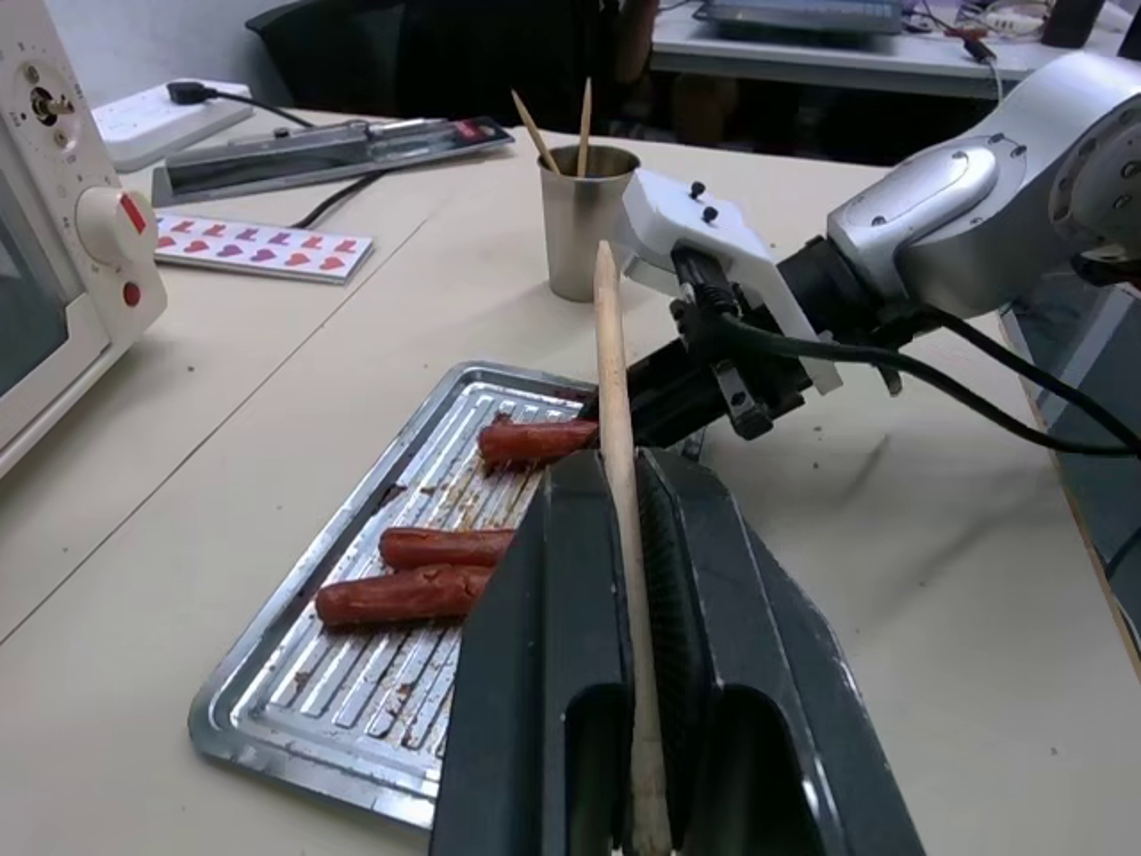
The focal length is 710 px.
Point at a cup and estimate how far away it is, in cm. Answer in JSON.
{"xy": [580, 205], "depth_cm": 42.8}
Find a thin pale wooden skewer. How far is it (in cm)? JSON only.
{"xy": [583, 138], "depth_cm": 45.1}
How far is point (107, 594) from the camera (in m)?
0.273
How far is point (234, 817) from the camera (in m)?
0.208
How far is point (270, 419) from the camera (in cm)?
35.6
